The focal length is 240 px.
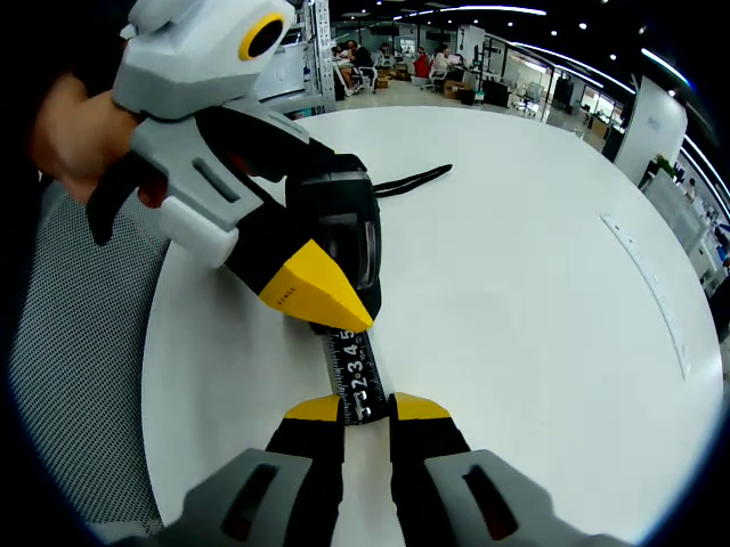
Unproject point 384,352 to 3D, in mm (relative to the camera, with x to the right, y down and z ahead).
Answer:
(9, 42, 138)

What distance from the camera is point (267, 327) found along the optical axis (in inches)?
5.84

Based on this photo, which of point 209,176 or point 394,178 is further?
point 394,178

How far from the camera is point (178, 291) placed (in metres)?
0.167

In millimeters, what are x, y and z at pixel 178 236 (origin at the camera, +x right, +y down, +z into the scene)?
(-73, -17, 70)

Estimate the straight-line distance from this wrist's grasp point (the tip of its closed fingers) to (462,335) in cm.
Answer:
6.4

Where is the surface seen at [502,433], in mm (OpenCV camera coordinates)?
(77, 88, 103)

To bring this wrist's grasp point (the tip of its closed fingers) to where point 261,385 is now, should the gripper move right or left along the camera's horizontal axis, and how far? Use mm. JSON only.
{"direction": "left", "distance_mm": 69}

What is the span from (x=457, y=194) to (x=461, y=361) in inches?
6.78

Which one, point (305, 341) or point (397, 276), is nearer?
point (305, 341)

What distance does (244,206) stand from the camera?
0.080 m

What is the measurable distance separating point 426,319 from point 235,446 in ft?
0.474

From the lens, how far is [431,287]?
163 mm

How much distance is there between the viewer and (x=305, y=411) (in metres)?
0.085

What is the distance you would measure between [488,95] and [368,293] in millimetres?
4789

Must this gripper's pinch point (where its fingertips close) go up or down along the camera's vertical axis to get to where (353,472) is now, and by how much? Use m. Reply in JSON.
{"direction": "down", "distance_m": 0.038}

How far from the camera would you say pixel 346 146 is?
299mm

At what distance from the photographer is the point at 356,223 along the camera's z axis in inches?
3.92

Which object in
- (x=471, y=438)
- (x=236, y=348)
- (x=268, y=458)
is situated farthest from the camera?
(x=236, y=348)

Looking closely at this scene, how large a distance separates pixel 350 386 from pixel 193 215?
0.344 feet

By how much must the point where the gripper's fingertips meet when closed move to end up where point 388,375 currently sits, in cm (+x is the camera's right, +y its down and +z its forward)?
(0.7, -0.9, 0.4)

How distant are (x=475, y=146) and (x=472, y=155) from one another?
4.3 centimetres

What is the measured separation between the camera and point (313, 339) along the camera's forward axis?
144mm

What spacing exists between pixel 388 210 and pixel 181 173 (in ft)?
0.568

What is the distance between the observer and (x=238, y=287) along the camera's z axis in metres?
0.167

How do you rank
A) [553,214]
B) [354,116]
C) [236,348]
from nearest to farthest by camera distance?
[236,348] < [553,214] < [354,116]

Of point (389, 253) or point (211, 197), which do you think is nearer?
point (211, 197)
